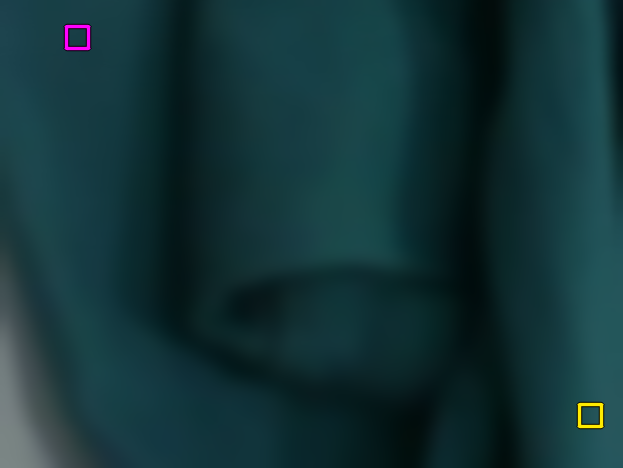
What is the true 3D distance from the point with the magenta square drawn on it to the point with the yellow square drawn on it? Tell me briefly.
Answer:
About 10.2cm.
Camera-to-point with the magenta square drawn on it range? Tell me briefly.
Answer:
Approximately 21.0cm.
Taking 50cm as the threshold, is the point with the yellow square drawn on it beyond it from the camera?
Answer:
no
